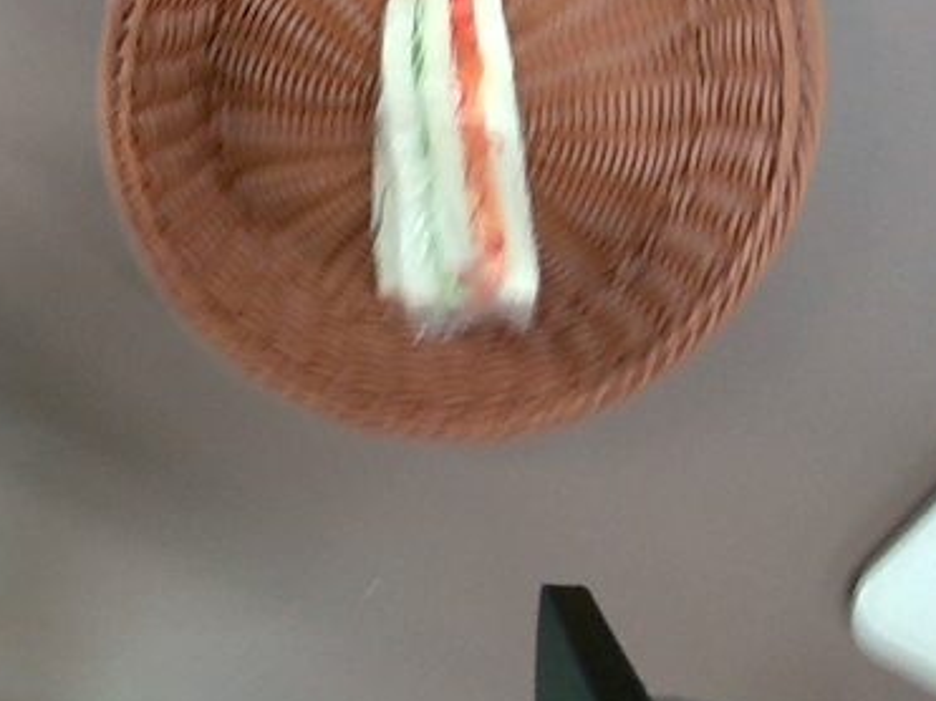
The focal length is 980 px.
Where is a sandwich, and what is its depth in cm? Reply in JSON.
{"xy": [452, 160], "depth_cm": 36.3}
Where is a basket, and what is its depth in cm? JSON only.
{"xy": [251, 170], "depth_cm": 46.0}
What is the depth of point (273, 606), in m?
0.569
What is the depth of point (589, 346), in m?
0.446
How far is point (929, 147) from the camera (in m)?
0.430
